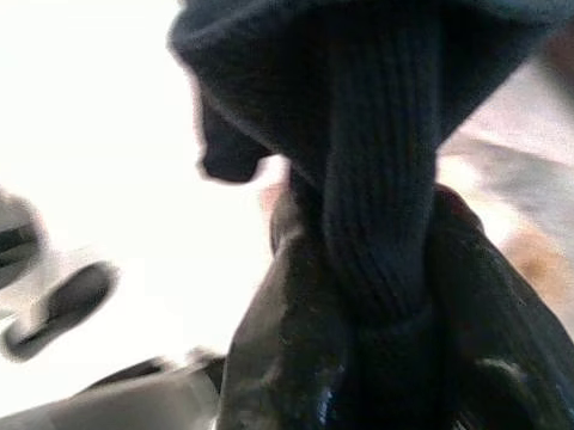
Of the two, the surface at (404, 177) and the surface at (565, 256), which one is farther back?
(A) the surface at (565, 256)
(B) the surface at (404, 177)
(A)
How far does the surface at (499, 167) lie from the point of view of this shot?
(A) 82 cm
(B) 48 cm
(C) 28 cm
(A)
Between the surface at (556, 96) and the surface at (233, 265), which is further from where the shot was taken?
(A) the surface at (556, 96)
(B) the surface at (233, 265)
(A)
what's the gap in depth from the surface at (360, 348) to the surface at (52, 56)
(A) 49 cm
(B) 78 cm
(B)
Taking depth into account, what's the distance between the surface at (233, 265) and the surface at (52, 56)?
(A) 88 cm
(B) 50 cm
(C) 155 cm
(B)
